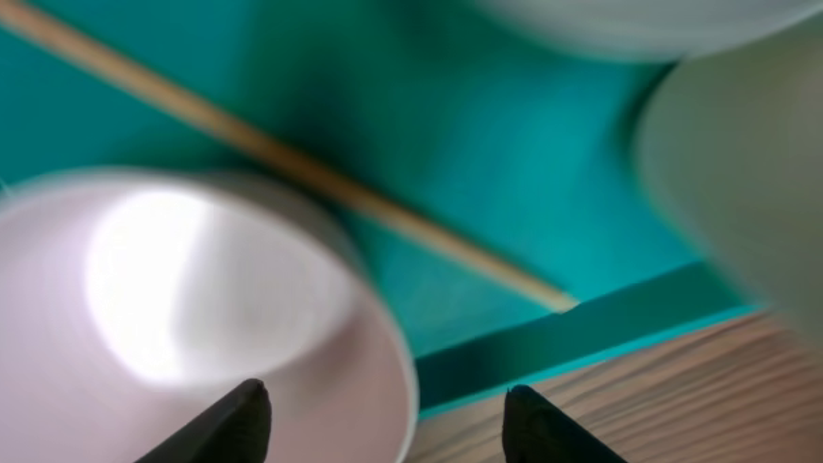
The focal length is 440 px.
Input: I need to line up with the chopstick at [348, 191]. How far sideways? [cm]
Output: left by 1.2cm
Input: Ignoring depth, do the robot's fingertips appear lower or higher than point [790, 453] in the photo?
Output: higher
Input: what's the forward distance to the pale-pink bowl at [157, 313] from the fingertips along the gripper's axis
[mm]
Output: about 53mm
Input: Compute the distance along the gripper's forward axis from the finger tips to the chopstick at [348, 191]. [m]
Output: about 0.059m
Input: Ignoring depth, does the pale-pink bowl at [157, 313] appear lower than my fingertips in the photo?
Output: no
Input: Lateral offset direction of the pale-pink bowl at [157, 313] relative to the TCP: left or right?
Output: left
